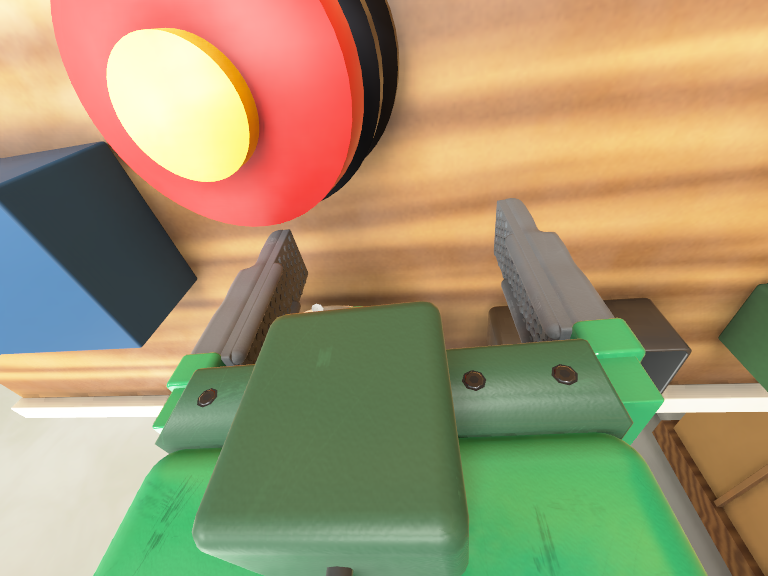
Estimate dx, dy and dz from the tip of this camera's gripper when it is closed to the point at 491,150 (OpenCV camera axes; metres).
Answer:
(0.063, -0.063, 0.045)

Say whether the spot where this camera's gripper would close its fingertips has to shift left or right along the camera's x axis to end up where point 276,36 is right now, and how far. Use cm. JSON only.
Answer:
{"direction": "left", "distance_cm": 3.5}

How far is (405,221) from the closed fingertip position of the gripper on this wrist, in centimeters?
8.7

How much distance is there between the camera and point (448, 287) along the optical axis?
27.6 cm

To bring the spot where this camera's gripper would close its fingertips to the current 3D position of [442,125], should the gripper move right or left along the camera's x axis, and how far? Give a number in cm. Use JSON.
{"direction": "right", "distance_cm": 3.1}

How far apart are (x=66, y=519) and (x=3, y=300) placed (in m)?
2.093

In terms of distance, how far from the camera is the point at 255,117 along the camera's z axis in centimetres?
9.9

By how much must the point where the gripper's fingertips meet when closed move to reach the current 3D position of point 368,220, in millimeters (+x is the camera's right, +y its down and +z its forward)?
(-16, -27, 84)

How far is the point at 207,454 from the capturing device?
0.065 m

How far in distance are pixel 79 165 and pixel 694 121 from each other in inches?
14.35

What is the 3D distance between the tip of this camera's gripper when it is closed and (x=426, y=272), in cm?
11.6

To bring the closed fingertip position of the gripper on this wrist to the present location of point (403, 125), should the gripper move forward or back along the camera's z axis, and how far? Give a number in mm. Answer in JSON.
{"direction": "forward", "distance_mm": 40}

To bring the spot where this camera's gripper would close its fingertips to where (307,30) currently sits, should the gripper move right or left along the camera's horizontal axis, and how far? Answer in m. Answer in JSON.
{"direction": "left", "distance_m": 0.027}

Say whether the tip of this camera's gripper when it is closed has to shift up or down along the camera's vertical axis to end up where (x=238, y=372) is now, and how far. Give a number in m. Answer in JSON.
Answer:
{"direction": "down", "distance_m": 0.044}

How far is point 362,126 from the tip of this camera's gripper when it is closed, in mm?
51

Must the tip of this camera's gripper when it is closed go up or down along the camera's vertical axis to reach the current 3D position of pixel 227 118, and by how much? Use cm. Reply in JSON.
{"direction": "up", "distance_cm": 2.5}

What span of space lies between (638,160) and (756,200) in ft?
0.289

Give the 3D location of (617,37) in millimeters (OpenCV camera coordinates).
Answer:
(118, -126, 162)

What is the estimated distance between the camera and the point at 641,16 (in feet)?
0.514

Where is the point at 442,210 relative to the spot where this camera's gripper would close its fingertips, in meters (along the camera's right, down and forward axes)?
(0.037, -0.032, 0.074)
